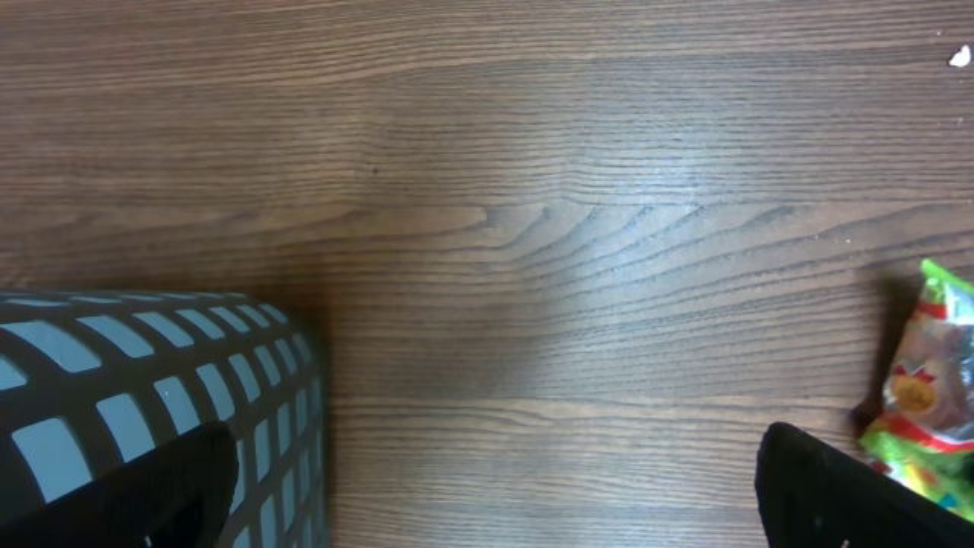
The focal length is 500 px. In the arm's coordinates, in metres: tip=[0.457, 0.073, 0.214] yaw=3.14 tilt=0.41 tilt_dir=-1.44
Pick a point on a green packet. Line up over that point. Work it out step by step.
Green packet: pixel (918, 440)
Spot straight below the gripper: (508, 310)
Gap right in the picture ~ 0.239 m
Gap up in the picture ~ -0.069 m
Picture right, in the arm's axes = (cos(yaw), sin(yaw)) = (cos(3.14), sin(3.14)) = (-1.000, 0.002)
Picture up, in the arm's axes = (-sin(yaw), cos(yaw)) = (-0.002, -1.000)
Move = gap right * picture right + gap up * picture up = 0.239 * (-1.000, 0.002) + (-0.069) * (-0.002, -1.000) = (-0.239, 0.069) m
New position = tip + move = (0.457, 0.073) + (-0.239, 0.069) = (0.218, 0.142) m
Length of the move = sqrt((-0.239)**2 + 0.069**2) = 0.249 m
Lined up before moving (within 0.02 m)? 0.249 >= 0.02, so no
